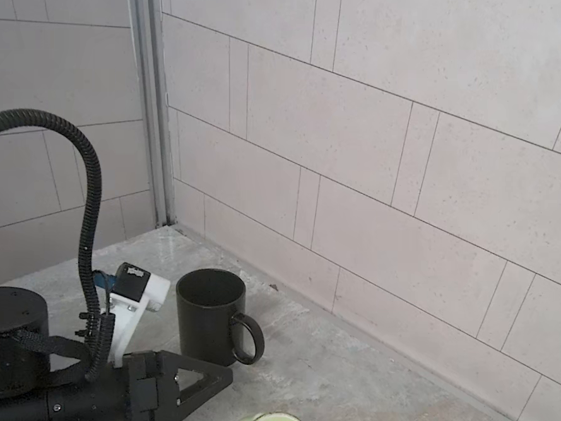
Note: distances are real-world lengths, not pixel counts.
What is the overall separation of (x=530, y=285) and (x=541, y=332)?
0.204 feet

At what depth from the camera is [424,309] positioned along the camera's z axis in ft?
1.900

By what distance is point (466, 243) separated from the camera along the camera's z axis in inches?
20.21

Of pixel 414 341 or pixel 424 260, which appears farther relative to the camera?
pixel 414 341

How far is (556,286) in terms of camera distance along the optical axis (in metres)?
0.447

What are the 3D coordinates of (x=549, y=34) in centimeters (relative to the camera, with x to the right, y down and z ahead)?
(26.9, -16.5, 40.6)

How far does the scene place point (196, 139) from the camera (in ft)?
2.730

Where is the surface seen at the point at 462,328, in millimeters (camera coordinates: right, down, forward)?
(256, 154, 543)

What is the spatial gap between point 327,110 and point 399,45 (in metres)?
0.134

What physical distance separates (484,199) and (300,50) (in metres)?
0.315

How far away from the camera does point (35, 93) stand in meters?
0.751

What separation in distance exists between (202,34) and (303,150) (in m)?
0.239

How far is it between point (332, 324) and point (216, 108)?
1.255ft

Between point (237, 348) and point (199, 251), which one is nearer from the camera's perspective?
point (237, 348)

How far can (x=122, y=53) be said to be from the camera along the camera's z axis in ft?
2.681

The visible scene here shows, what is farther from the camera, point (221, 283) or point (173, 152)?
point (173, 152)

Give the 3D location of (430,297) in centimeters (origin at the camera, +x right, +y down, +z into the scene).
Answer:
(21.4, 11.6, 56.7)

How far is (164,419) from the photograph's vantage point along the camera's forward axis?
0.386 m

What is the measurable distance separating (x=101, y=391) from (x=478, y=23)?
0.487 meters

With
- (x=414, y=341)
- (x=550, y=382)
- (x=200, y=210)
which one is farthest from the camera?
(x=200, y=210)

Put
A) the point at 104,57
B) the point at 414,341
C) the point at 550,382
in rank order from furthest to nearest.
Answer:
the point at 104,57
the point at 414,341
the point at 550,382

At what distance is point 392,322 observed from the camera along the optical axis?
24.47 inches

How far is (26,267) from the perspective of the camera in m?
0.797
